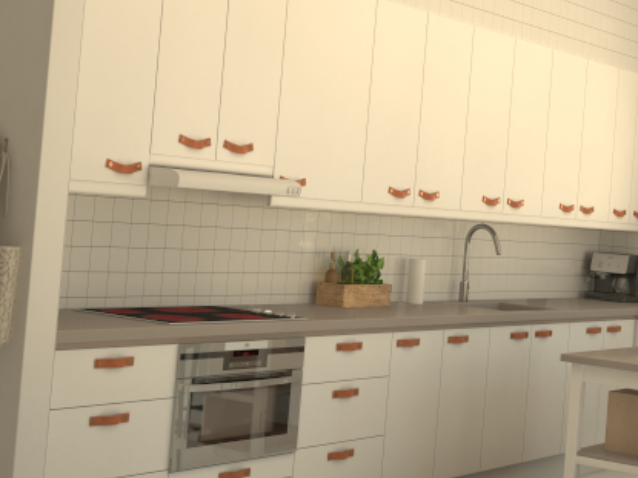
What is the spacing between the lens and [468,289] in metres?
7.21

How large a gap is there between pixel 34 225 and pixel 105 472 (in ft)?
3.02

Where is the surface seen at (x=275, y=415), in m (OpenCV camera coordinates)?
(-0.16, 0.68, 5.33)

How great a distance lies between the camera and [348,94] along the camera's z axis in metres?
5.91

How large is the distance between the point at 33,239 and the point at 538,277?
168 inches

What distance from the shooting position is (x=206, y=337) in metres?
5.03

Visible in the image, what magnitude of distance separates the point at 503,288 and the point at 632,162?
121 cm

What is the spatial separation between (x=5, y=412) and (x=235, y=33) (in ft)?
5.80

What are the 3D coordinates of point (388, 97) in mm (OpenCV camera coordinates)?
(312, -639, 6135)

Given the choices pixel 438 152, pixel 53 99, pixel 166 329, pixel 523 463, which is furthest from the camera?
pixel 523 463

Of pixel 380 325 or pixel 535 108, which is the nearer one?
pixel 380 325

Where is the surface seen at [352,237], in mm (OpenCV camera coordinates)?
(164, -8, 6560)

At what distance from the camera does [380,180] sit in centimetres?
614

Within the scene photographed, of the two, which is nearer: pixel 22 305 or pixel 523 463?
pixel 22 305

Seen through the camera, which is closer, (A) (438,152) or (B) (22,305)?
(B) (22,305)

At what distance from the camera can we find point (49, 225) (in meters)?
4.36

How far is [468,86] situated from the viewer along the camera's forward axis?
664 centimetres

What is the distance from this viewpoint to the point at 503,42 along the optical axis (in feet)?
22.5

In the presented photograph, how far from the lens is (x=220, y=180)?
16.8 feet

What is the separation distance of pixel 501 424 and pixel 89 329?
2.77 m

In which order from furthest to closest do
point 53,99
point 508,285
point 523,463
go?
1. point 508,285
2. point 523,463
3. point 53,99

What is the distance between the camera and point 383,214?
6737 millimetres

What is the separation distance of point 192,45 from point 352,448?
1812mm
